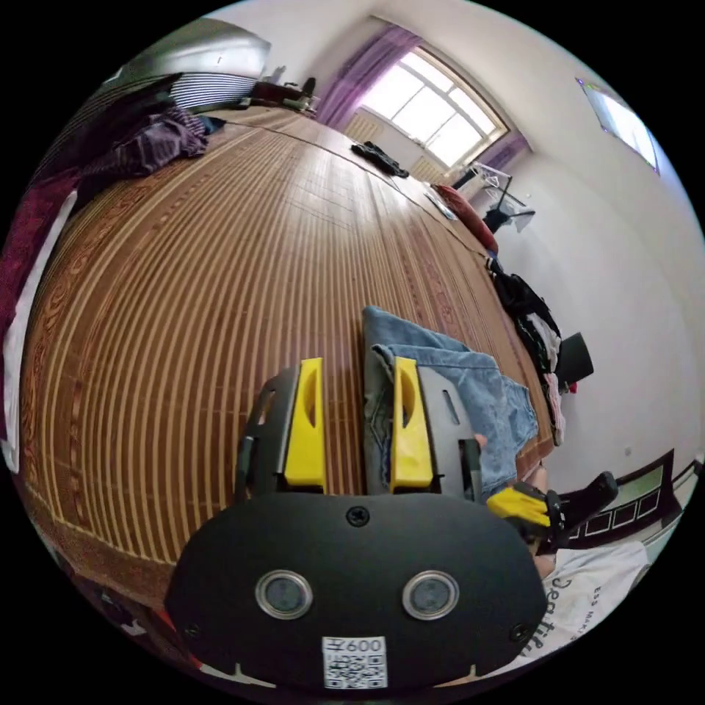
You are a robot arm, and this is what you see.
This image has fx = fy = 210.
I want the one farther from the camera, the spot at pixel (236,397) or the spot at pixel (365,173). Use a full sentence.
When the spot at pixel (236,397) and the spot at pixel (365,173) are compared by camera distance, the farther is the spot at pixel (365,173).
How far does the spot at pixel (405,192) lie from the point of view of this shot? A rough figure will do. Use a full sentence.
The spot at pixel (405,192) has a depth from the camera of 81 centimeters.
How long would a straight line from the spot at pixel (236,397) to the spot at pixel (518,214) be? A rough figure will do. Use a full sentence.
The distance separating the spot at pixel (236,397) and the spot at pixel (518,214) is roughly 355 centimeters.
